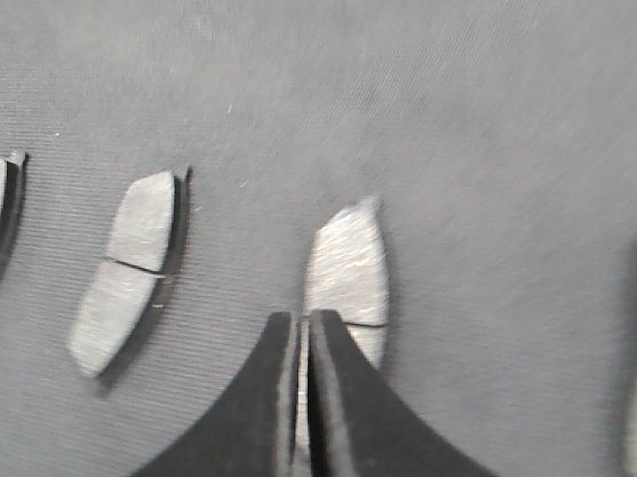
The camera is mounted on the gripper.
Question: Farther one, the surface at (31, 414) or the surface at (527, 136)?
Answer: the surface at (31, 414)

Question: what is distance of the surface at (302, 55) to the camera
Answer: 277 mm

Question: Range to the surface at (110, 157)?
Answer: 297 mm

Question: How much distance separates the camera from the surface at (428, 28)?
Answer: 261 mm

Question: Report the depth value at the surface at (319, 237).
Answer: 248 mm

